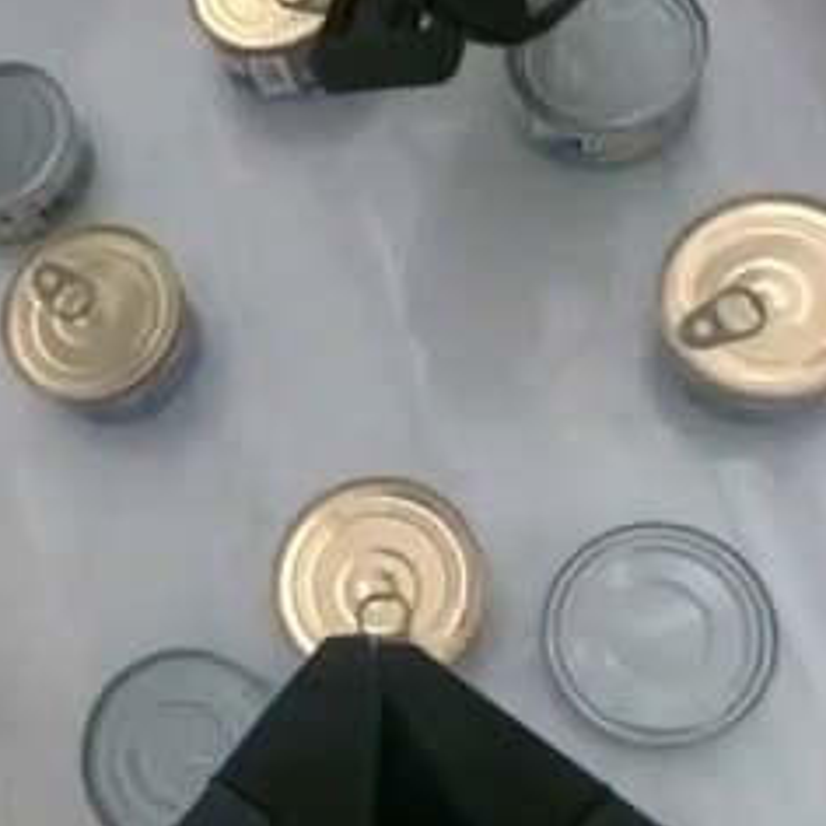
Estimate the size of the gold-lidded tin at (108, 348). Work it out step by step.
Actual size ≈ 9.1 cm
Endpoints: (55, 242), (141, 414)
Size in the image = √((141 − 55)² + (414 − 242)²) = 192 px
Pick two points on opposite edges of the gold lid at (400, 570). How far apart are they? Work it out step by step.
Actual size ≈ 8.2 cm
Endpoints: (278, 570), (481, 570)
Size in the image = 481 − 278 = 203 px
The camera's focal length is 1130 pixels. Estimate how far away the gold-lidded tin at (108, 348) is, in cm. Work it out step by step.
Depth = focal length × actual size / size in the image = 1130 × 9.1 / 192 = 53.6 cm
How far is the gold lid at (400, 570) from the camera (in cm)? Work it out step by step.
Depth = focal length × actual size / size in the image = 1130 × 8.2 / 203 = 45.6 cm
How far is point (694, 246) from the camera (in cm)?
45.8
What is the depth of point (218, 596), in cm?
51.3
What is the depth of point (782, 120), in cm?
50.3
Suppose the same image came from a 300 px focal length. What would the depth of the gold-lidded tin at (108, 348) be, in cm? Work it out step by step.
Depth = focal length × actual size / size in the image = 300 × 9.1 / 192 = 14.2 cm
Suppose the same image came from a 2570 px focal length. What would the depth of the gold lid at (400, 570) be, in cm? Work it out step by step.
Depth = focal length × actual size / size in the image = 2570 × 8.2 / 203 = 103.8 cm
